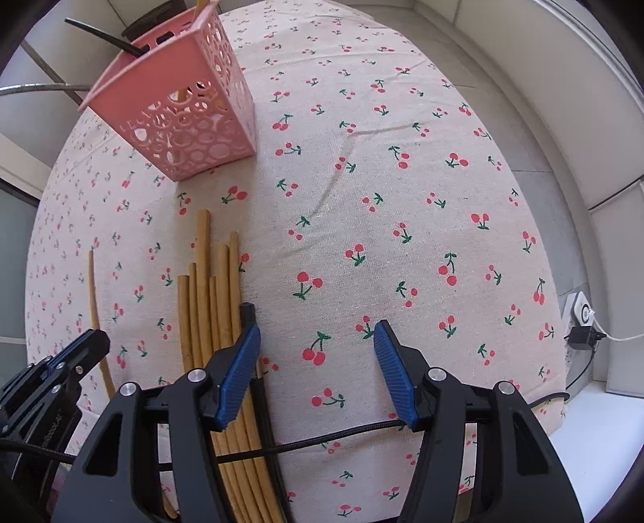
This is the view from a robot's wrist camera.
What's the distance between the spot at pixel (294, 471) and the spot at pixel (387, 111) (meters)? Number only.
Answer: 0.253
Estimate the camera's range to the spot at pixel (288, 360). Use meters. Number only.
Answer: 0.127
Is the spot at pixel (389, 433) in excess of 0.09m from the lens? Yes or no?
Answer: yes
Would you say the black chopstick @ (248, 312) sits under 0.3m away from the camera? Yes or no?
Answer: yes
